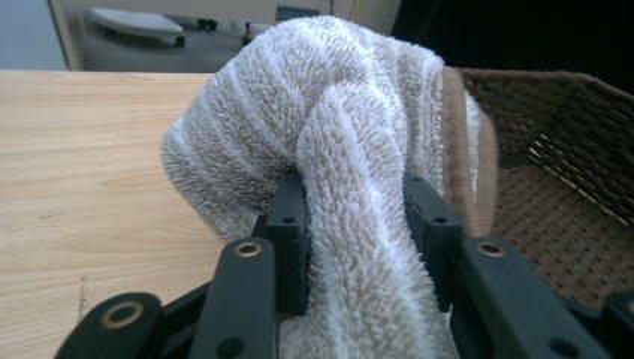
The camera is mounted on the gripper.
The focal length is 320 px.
Quick one: the spot at pixel [610, 280] or the spot at pixel [408, 304], which is farther out from the camera?
Answer: spot at pixel [610, 280]
Could you estimate how far the spot at pixel [447, 229] is from the camera? [meters] Round it. Just the number.
Answer: 0.08
Depth estimate for the towel @ [352, 150], please. [meters] Round it. Just the number.
Answer: 0.09
delta depth the spot at pixel [518, 219] vs the spot at pixel [365, 235]? [meters] Round it. Just the number.
Answer: 0.24
please estimate depth for the spot at pixel [290, 133]
[meters] Round it. Just the number.
Answer: 0.10
Based on this photo, what's the distance between the towel @ [352, 150] and the spot at pixel [447, 229]? [meters] Round it. Just the number.
Answer: 0.03
Can you tell how far the spot at pixel [446, 172] is from the camera? [meters] Round it. Just the number.
Answer: 0.11
